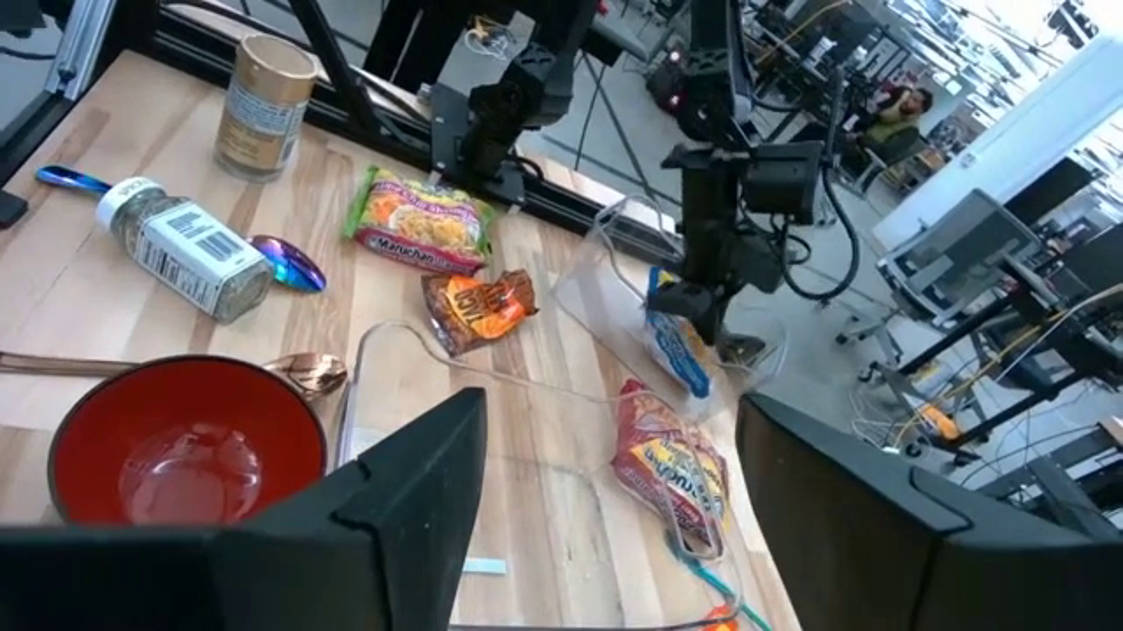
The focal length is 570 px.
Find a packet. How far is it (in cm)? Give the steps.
Location: (418, 221)
Edges: (352, 204), (489, 242)
Size in pixels = sqrt((489 - 352)^2 + (242 - 204)^2) = 142 px
True size ≈ 13.7 cm
Distance = focal length * true size / size in pixels = 570 * 13.7 / 142 = 55.0 cm
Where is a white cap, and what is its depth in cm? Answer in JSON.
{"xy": [134, 184], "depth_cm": 37.9}
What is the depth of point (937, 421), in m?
3.215
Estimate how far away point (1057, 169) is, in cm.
439.8
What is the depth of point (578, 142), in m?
3.522
